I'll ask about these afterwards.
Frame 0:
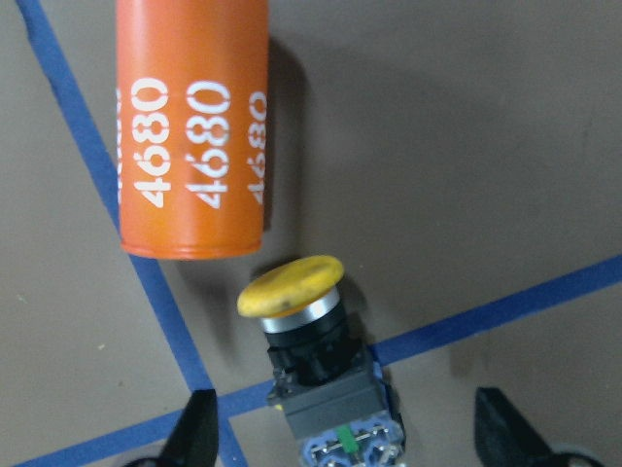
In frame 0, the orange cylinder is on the left.
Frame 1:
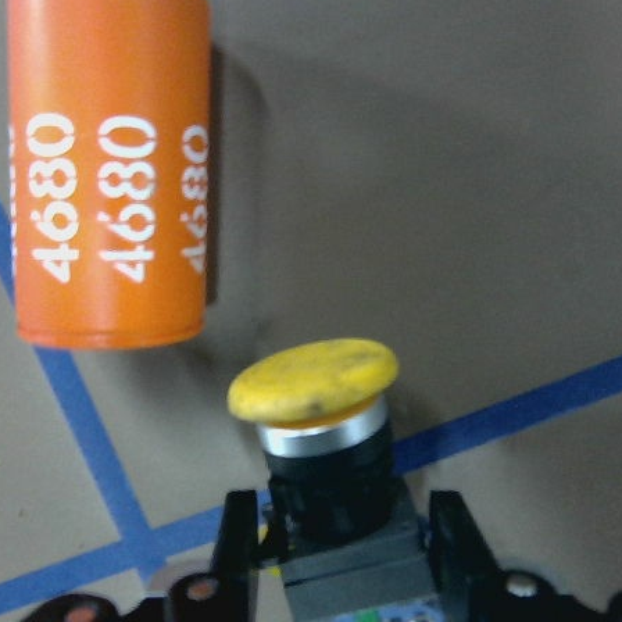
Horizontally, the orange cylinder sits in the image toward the left.
